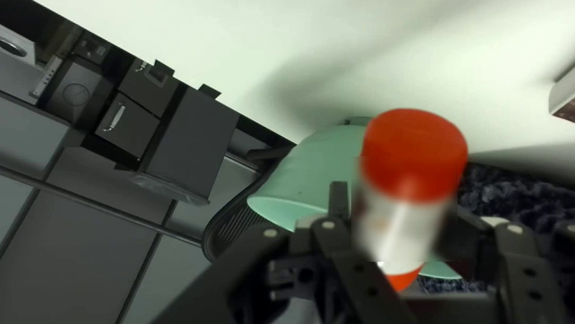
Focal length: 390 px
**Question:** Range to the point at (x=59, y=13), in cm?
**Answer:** Maybe 32.2 cm.

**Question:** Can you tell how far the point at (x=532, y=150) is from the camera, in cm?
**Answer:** 25.7 cm or so.

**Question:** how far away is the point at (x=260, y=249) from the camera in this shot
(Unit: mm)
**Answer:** 112 mm, roughly.

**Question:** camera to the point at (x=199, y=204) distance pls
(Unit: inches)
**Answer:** Maybe 89.0 in.

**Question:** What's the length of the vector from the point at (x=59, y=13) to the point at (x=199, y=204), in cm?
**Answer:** My estimate is 199.8 cm.

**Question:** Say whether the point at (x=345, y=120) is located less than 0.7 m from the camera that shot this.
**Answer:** Yes

